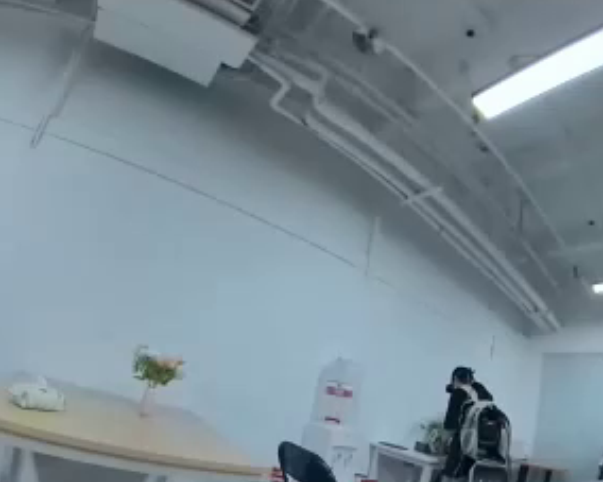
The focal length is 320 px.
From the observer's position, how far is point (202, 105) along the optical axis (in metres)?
2.351

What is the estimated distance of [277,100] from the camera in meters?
2.167

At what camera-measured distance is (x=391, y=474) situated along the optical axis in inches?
90.62

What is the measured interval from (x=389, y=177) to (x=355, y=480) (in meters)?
2.264

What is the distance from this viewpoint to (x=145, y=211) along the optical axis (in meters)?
1.847

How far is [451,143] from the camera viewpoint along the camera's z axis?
11.068ft

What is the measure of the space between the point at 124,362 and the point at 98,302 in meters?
0.365

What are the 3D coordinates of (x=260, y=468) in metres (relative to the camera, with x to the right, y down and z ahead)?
(-0.111, 0.692, 0.812)

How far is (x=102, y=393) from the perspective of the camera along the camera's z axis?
4.236 ft

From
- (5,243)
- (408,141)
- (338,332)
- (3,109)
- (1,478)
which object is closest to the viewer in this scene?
(1,478)

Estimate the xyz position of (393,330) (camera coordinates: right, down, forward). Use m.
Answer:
(0.850, 0.770, 2.808)

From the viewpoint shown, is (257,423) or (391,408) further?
(391,408)

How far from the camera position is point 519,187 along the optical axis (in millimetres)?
3690

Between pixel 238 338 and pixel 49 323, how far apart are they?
3.694 ft

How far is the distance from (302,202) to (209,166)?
0.770 meters

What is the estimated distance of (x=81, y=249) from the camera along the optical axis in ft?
5.114

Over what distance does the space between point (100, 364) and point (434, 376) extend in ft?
9.933

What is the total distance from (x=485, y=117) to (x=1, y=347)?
312.4 cm

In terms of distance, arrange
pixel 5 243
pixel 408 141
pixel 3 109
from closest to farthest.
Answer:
pixel 5 243 < pixel 3 109 < pixel 408 141

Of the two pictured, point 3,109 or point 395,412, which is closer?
point 3,109

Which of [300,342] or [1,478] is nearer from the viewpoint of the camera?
[1,478]

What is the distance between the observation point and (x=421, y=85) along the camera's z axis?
2805 mm

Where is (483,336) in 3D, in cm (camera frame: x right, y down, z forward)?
(237.3, 110.0, 382.6)
